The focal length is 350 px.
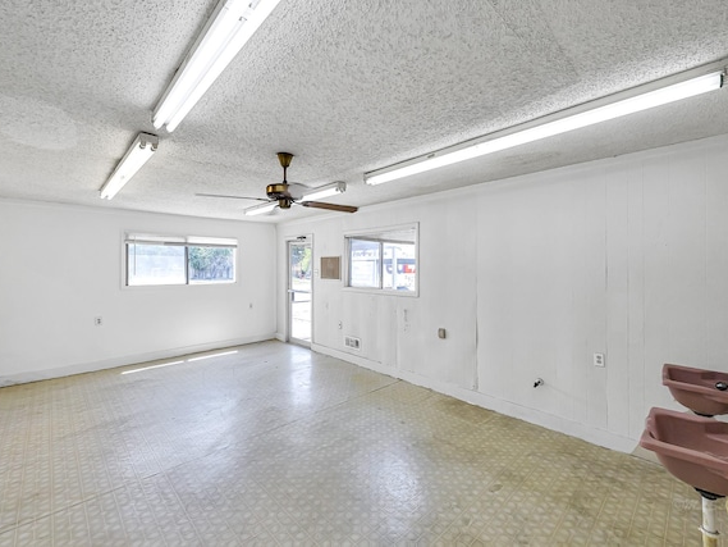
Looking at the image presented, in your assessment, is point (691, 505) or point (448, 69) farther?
point (691, 505)

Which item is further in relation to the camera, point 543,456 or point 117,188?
point 117,188

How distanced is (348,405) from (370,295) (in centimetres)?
175

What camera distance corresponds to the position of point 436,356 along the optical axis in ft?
13.9

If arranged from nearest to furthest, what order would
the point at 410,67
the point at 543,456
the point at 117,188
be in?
1. the point at 410,67
2. the point at 543,456
3. the point at 117,188

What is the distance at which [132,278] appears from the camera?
216 inches

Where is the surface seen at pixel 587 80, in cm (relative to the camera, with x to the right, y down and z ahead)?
(105, -91, 165)

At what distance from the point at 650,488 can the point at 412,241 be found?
10.9 feet

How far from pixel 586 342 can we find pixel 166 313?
5789mm

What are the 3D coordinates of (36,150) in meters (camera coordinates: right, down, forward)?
(-2.43, -0.91, 2.68)

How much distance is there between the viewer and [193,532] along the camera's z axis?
1985 mm

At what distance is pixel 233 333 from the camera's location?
652cm

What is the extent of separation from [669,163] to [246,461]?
12.6 ft

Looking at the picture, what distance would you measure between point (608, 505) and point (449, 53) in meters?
2.70

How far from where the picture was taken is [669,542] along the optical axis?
1.86 metres

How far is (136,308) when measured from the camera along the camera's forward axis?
5.48 metres

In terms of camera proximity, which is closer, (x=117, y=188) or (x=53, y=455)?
(x=53, y=455)

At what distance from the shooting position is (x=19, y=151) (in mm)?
2702

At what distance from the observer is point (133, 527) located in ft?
6.65

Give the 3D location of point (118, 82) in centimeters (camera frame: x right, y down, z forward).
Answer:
(-115, -89, 168)

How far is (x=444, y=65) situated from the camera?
1552mm

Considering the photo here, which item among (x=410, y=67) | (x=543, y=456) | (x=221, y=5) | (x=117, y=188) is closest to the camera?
(x=221, y=5)

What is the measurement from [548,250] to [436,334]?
1.60 meters
